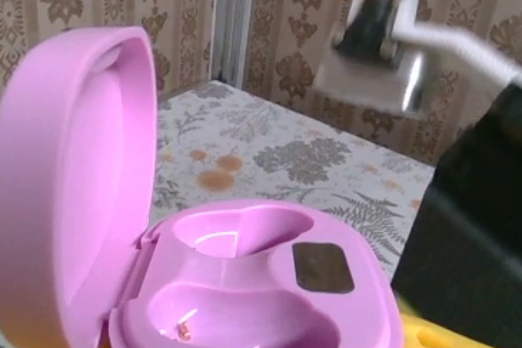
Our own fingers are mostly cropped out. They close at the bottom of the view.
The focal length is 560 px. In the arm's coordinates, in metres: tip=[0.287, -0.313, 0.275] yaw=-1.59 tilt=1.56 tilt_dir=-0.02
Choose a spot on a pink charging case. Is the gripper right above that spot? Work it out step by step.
Pink charging case: pixel (261, 320)
Going straight down, the gripper lands at: (254, 345)
Offset right in the picture ≈ -0.001 m
Offset up in the picture ≈ -0.010 m, ignoring height (the point only appears above the landing spot because of the viewpoint)
Picture right, in the arm's axes = (cos(yaw), sin(yaw)) = (cos(-1.59), sin(-1.59)) = (-0.019, -1.000)
Picture up, in the arm's axes = (-sin(yaw), cos(yaw)) = (1.000, -0.019)
Move = offset right * picture right + offset up * picture up = -0.001 * (-0.019, -1.000) + (-0.010) * (1.000, -0.019) = (-0.010, 0.001) m
New position = tip + move = (0.287, -0.313) + (-0.010, 0.001) = (0.277, -0.312) m
Length of the move = sqrt((-0.010)^2 + 0.001^2) = 0.010 m
Lined up (within 0.02 m)? 0.010 < 0.02, so yes
